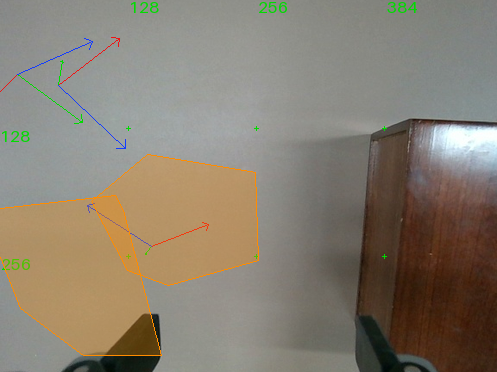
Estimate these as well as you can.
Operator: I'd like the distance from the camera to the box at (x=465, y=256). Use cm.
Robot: 38.1
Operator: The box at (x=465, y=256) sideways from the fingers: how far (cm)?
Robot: 22.4 right
